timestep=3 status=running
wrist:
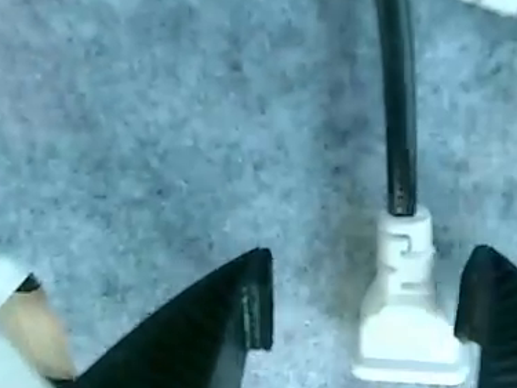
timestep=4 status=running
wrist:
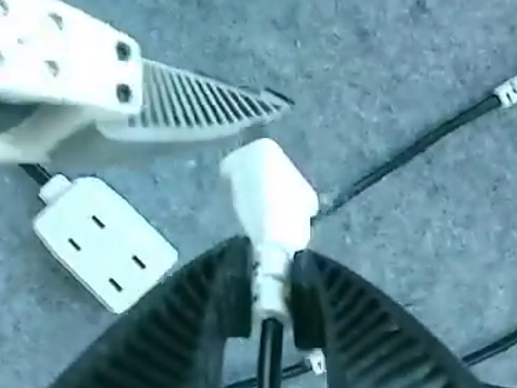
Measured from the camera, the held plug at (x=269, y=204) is 14.3cm away.
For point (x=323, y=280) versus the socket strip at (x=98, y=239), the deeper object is the socket strip at (x=98, y=239).
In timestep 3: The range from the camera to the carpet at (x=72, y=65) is 11.7cm.
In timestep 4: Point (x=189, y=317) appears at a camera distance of 10.6cm.
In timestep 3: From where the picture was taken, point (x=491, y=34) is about 9.9cm away.
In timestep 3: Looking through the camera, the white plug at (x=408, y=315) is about 11.9cm away.
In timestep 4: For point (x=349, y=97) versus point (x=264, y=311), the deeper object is point (x=349, y=97).
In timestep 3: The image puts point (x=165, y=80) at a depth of 11.5cm.
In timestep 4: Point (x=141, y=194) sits 25.6cm from the camera.
